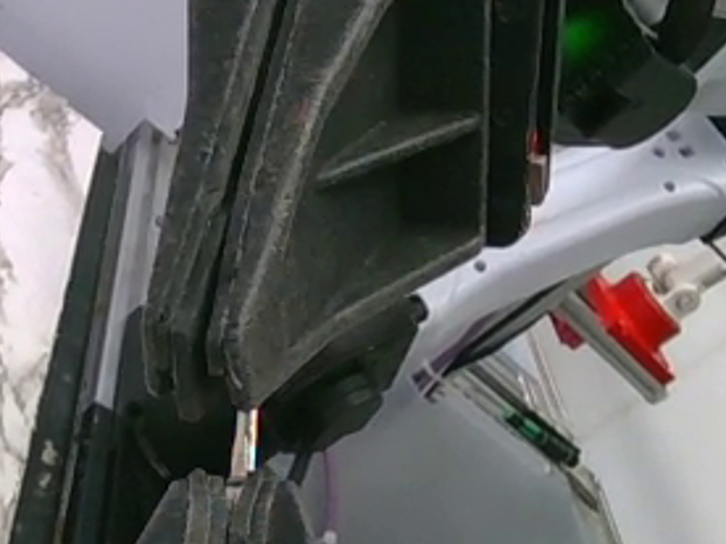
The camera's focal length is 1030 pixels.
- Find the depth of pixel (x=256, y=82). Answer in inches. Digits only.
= 6.0
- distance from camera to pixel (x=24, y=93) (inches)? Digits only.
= 25.6
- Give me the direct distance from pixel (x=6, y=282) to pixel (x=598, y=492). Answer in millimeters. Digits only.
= 697
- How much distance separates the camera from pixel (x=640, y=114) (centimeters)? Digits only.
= 32.2
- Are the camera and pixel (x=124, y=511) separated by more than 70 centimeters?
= No.
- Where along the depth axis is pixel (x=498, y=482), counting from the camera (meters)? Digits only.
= 0.846
